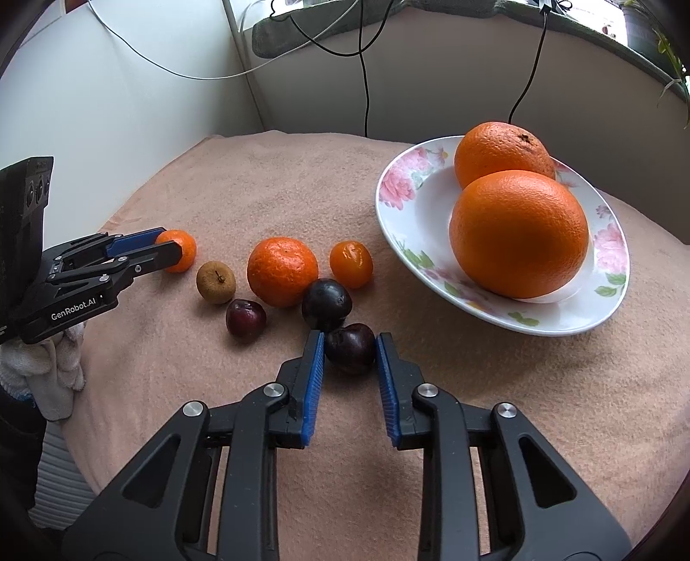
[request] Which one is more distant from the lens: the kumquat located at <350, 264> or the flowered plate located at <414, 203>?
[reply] The flowered plate.
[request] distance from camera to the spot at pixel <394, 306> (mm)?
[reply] 142mm.
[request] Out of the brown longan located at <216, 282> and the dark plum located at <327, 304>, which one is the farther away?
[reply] The brown longan.
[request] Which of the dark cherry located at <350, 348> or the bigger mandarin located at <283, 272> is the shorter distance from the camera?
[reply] The dark cherry.
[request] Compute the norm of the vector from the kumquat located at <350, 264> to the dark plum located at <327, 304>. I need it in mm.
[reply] 29mm.
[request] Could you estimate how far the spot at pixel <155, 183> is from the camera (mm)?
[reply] 322mm.
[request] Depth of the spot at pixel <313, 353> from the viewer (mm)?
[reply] 100mm.
